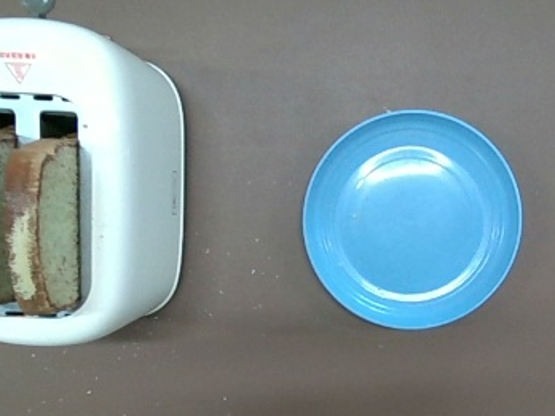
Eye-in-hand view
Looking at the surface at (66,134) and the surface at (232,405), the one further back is the surface at (232,405).
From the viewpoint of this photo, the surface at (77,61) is 0.438m away.
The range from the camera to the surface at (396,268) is 0.570m.
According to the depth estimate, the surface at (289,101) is 0.584m from the camera.
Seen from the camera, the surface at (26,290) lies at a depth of 0.374m.
